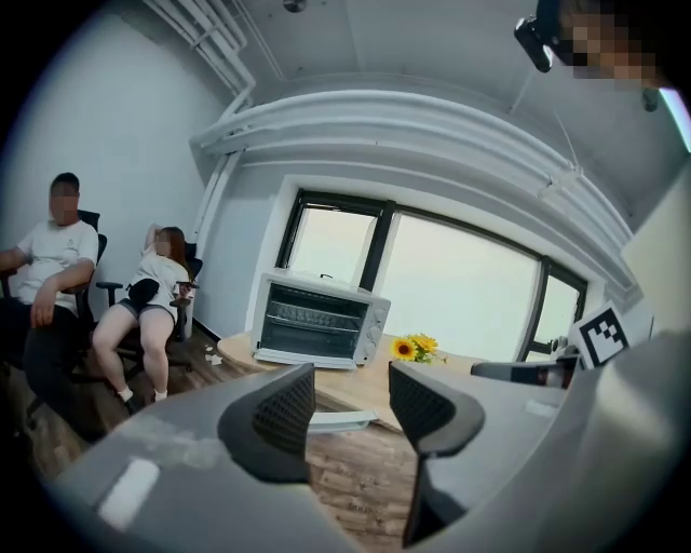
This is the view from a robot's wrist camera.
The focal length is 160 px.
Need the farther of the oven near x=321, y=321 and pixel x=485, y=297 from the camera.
pixel x=485, y=297
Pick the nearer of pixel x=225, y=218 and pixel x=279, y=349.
pixel x=279, y=349
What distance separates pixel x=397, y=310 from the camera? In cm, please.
133.2 cm
